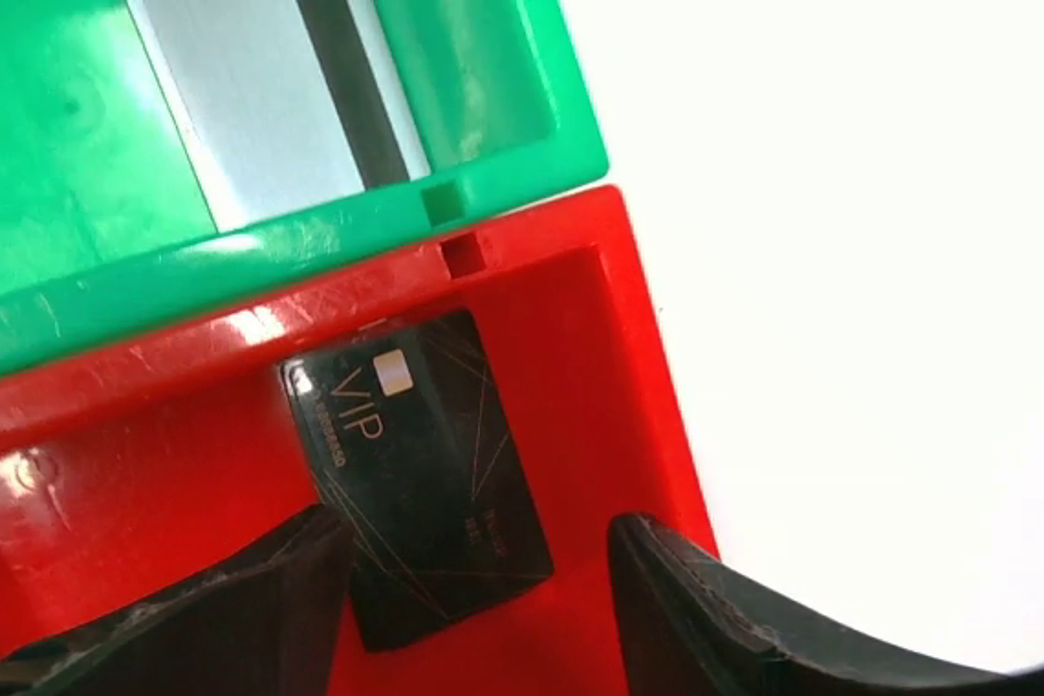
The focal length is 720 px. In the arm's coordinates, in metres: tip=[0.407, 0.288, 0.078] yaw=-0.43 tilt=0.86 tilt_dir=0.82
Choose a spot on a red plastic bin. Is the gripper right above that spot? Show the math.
Red plastic bin: pixel (77, 484)
Where the gripper would land: (412, 487)
Offset right in the image ≈ -0.084 m
Offset up in the image ≈ 0.003 m
Image right, in the arm's axes = (cos(yaw), sin(yaw)) = (cos(-0.43), sin(-0.43)) = (0.909, -0.417)
Image up, in the arm's axes = (-sin(yaw), cos(yaw)) = (0.417, 0.909)
Move = offset right × image right + offset up × image up = -0.084 × (0.909, -0.417) + 0.003 × (0.417, 0.909) = (-0.075, 0.038) m
New position = tip + move = (0.407, 0.288) + (-0.075, 0.038) = (0.332, 0.326) m
Distance to move = √((-0.075)² + 0.038²) = 0.084 m
Lined up (within 0.02 m)? 0.084 ≥ 0.02, so no
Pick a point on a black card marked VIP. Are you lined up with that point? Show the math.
Black card marked VIP: pixel (398, 413)
Where the gripper would land: (412, 487)
Offset right in the image ≈ -0.004 m
Offset up in the image ≈ 0.020 m
Image right, in the arm's axes = (cos(yaw), sin(yaw)) = (cos(-0.43), sin(-0.43)) = (0.909, -0.417)
Image up, in the arm's axes = (-sin(yaw), cos(yaw)) = (0.417, 0.909)
Move = offset right × image right + offset up × image up = -0.004 × (0.909, -0.417) + 0.020 × (0.417, 0.909) = (0.005, 0.020) m
New position = tip + move = (0.407, 0.288) + (0.005, 0.020) = (0.412, 0.308) m
Distance to move = √(0.005² + 0.020²) = 0.021 m
Lined up (within 0.02 m)? 0.021 ≥ 0.02, so no
